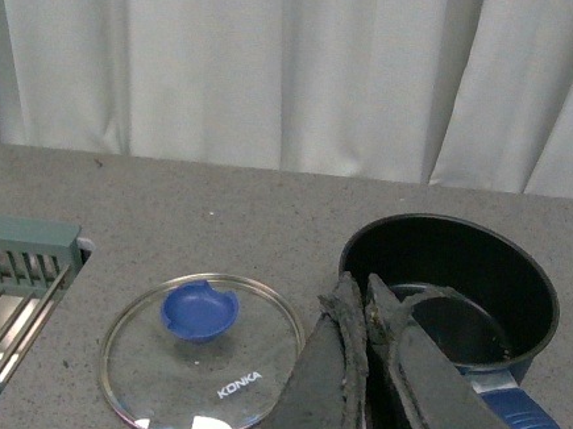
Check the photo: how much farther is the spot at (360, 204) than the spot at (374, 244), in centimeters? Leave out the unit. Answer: 17.3
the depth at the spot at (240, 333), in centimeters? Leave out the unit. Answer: 47.2
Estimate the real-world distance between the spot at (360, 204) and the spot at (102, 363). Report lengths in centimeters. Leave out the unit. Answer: 34.8
